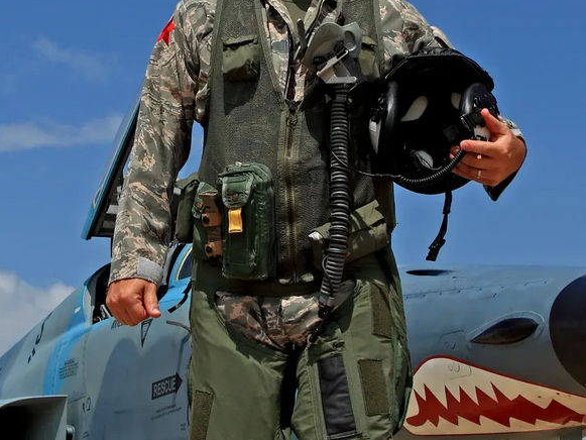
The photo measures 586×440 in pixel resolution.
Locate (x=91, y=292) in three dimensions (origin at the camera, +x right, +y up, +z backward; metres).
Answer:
(-1.33, -0.47, -9.23)

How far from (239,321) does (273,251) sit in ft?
0.66

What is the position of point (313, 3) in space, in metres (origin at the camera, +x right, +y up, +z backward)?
(0.05, 0.59, -3.94)

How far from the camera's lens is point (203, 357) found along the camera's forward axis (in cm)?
368

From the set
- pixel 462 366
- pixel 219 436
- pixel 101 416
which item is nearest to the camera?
pixel 219 436

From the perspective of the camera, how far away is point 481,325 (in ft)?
21.2

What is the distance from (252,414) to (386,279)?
20.7 inches

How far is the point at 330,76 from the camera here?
12.2ft

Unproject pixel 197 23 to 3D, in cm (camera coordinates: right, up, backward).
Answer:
(-27, 55, -399)

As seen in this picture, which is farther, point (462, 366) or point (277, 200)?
point (462, 366)

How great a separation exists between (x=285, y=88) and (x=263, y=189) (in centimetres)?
31

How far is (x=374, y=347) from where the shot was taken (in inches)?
142

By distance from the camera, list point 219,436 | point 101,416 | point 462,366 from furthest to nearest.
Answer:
point 101,416, point 462,366, point 219,436

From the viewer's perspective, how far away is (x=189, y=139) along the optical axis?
4043 mm

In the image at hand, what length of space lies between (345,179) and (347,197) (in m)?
0.05

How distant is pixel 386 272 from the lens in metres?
3.79

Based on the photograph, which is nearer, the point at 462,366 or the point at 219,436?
the point at 219,436

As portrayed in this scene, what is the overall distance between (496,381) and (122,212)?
289 cm

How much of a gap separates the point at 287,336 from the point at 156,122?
78cm

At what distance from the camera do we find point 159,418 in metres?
8.02

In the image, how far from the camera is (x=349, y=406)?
3518 mm

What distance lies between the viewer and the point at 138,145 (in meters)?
4.01

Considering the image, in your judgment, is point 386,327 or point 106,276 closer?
point 386,327
